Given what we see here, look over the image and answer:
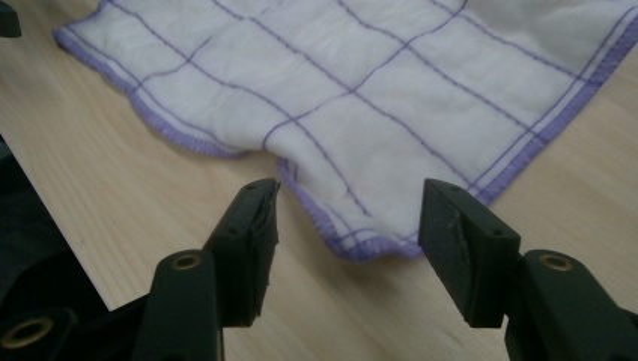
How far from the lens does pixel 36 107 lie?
184 millimetres

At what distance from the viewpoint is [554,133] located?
0.522 ft

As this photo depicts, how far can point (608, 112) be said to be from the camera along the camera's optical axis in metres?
0.163

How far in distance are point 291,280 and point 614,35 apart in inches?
8.76

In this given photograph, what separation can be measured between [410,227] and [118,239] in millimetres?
133

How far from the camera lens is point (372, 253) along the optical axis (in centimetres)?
13.8

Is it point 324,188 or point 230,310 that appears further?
point 324,188

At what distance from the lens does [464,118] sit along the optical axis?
0.543 feet

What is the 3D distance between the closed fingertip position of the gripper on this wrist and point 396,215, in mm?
43

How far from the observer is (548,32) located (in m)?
0.187

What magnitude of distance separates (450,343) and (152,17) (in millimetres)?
247

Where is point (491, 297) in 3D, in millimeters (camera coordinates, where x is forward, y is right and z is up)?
(71, 38, -25)

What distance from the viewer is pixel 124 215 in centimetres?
15.4

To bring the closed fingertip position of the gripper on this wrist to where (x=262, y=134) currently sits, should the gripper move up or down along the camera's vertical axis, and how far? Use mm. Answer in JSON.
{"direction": "up", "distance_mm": 32}

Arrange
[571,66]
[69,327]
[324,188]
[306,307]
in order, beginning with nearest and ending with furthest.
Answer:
[69,327] → [306,307] → [324,188] → [571,66]

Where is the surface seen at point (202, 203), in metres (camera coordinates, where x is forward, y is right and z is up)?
(0.154, -0.054, -0.010)

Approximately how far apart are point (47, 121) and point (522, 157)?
250 mm

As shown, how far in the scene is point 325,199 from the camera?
0.496 ft

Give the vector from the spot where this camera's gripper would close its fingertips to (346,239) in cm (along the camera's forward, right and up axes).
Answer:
(3.0, 0.4, -1.7)

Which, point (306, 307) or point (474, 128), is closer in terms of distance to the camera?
point (306, 307)

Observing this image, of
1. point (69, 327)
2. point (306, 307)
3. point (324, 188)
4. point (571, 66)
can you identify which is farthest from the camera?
point (571, 66)

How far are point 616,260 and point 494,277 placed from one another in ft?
0.346

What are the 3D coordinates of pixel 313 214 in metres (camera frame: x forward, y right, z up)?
(0.146, -0.002, -0.015)

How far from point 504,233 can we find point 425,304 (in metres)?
0.071

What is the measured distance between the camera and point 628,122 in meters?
0.159

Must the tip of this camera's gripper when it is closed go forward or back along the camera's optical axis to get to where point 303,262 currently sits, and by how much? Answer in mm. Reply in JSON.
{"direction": "forward", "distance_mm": 28}
